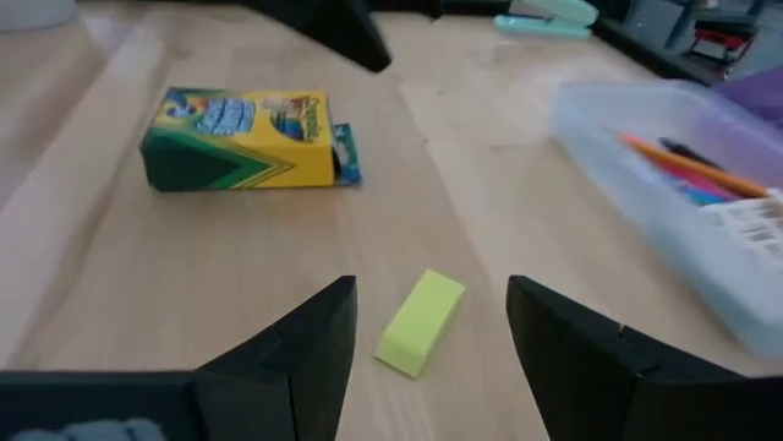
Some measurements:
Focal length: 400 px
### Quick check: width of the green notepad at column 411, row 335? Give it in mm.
20 mm

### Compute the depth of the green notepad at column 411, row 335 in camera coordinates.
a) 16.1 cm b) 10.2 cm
a) 16.1 cm

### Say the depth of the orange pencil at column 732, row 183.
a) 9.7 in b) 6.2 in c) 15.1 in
a) 9.7 in

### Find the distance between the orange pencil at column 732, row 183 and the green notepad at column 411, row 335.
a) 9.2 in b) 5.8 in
a) 9.2 in

